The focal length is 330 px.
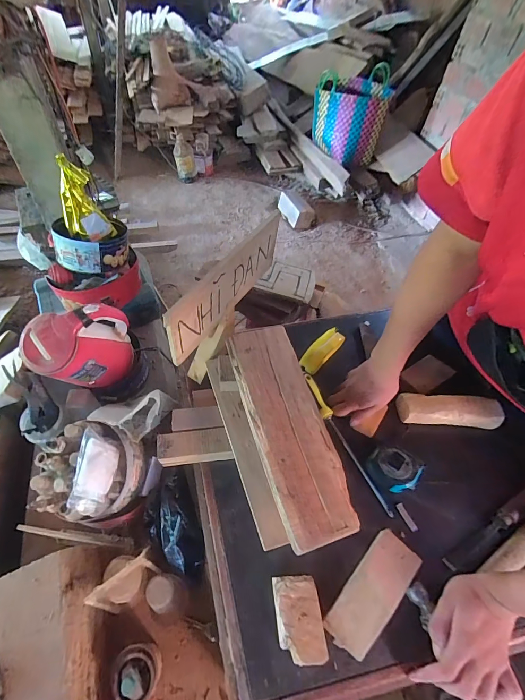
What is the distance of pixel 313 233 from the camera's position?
2.302 metres

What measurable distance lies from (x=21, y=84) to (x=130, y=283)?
1.734ft

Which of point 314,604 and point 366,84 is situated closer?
point 314,604

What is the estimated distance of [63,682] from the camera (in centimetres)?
43.1

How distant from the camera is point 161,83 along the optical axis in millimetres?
2167

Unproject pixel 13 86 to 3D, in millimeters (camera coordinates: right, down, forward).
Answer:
(-613, -641, 695)

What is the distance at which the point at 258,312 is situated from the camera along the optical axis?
115.1cm

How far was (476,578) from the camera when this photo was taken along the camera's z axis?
50.4cm

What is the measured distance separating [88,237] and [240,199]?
2.050 m

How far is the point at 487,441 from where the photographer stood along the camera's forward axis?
68.9cm

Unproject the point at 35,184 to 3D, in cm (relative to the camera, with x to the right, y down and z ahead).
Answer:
(-71.7, -52.0, 90.6)

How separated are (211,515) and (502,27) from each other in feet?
7.194

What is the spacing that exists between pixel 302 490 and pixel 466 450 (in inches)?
15.07

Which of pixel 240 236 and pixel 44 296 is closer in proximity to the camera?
pixel 44 296

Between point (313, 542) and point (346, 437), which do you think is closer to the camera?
point (313, 542)

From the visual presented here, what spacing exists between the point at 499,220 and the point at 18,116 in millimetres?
1081

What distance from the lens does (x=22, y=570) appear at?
1.602 ft

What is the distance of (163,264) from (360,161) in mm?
1452

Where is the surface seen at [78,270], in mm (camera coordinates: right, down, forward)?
(-487, -209, 775)

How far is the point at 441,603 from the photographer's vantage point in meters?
0.493

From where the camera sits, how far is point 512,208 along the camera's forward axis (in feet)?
0.911

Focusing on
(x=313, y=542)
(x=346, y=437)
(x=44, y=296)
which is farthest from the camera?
(x=44, y=296)

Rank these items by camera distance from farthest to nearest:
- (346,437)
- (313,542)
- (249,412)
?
(346,437)
(249,412)
(313,542)
